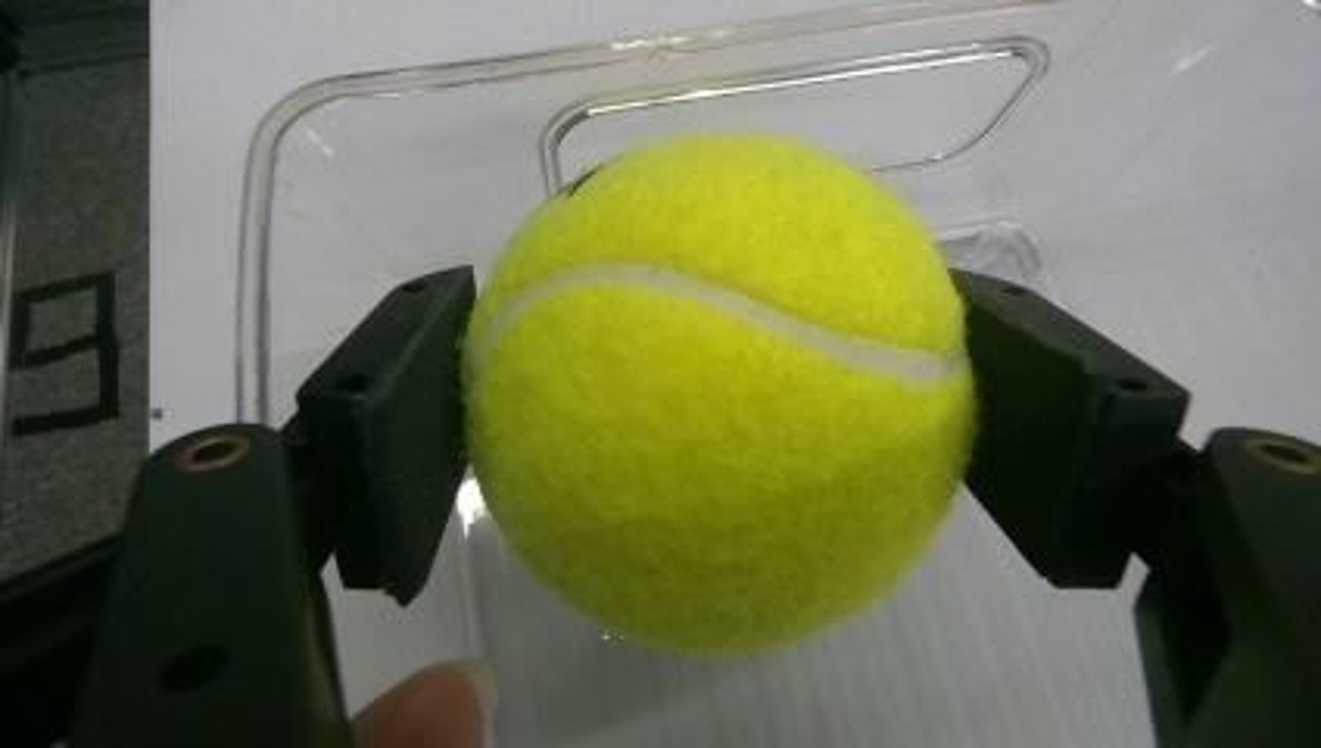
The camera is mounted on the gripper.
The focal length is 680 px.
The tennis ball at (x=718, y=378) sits 73 millimeters from the camera.
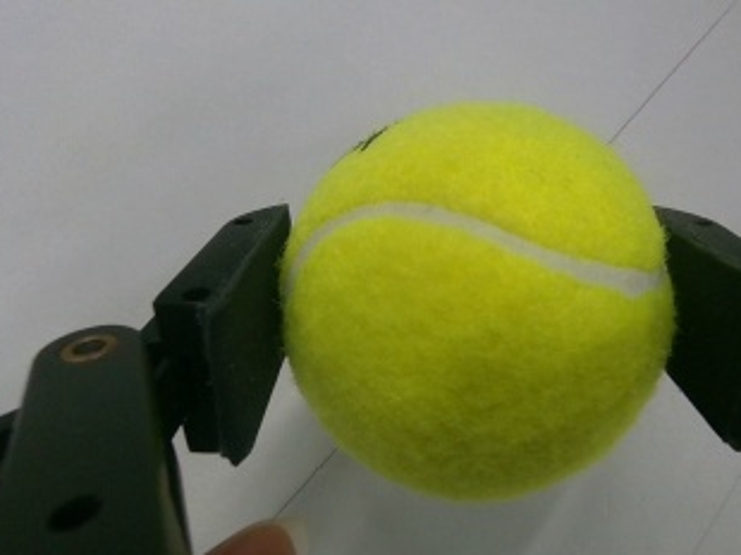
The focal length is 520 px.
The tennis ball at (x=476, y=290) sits 74 millimeters from the camera.
